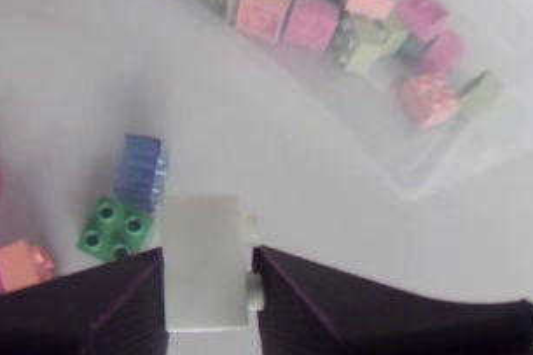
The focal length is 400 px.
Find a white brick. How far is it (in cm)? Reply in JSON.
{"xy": [203, 263], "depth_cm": 9.8}
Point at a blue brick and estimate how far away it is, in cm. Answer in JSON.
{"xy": [144, 167], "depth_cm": 19.9}
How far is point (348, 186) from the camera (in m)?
0.237
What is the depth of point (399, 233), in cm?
22.5
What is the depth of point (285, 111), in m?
0.256
